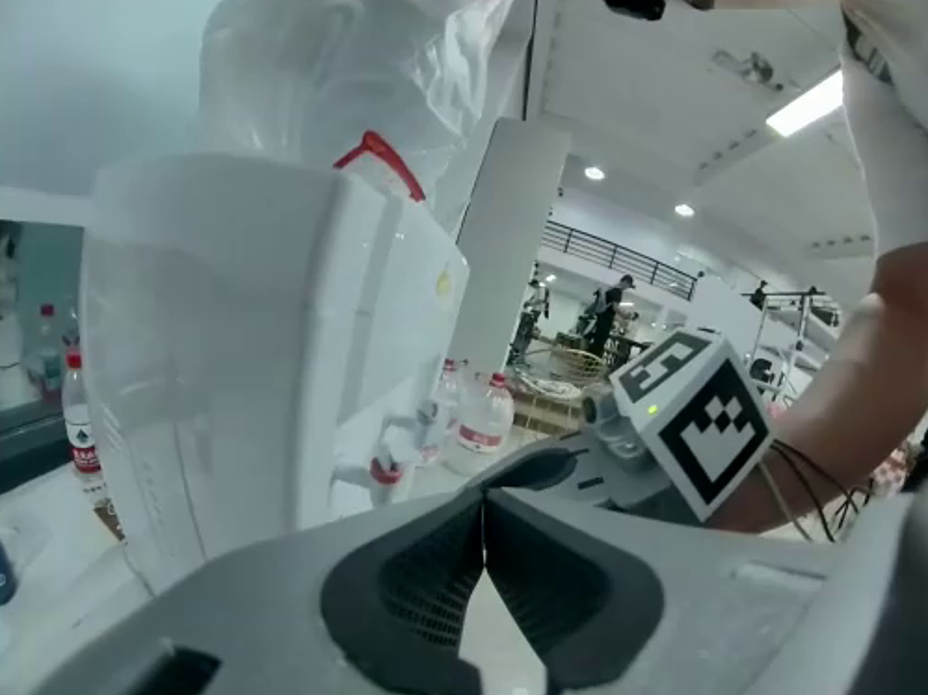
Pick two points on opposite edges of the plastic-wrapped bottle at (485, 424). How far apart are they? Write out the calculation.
Actual span ≈ 24.0 cm
Edge pixels: (462, 418), (510, 431)
Span in the image = √((510 − 462)² + (431 − 418)²) = 50 px
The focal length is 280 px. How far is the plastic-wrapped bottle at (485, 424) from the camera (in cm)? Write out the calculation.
Distance = focal length × actual span ÷ span in the image = 280 × 24.0 ÷ 50 = 134.4 cm
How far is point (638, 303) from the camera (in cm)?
518.8
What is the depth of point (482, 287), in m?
1.436
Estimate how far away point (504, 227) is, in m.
1.384
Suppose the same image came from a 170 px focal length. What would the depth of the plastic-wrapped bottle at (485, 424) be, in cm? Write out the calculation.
Distance = focal length × actual span ÷ span in the image = 170 × 24.0 ÷ 50 = 81.6 cm
